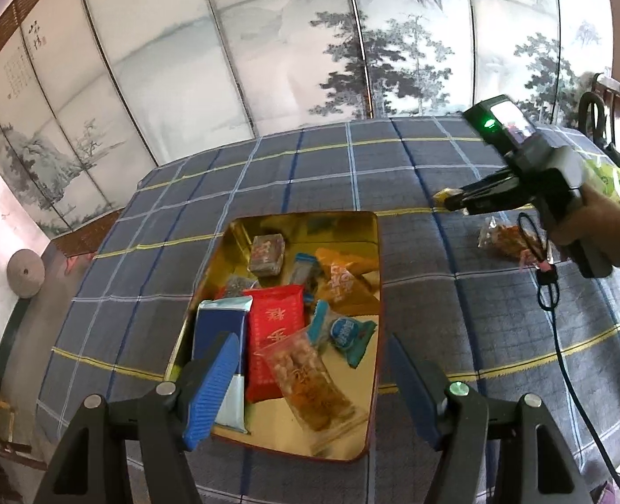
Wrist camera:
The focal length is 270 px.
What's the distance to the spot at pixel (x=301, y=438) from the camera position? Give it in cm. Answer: 18.9
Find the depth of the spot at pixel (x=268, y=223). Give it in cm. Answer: 31.8
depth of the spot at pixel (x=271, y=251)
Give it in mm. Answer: 307
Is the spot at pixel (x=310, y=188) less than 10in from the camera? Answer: No
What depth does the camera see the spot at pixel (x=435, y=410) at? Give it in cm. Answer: 6.2
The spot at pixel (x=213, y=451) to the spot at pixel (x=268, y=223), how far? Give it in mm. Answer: 255
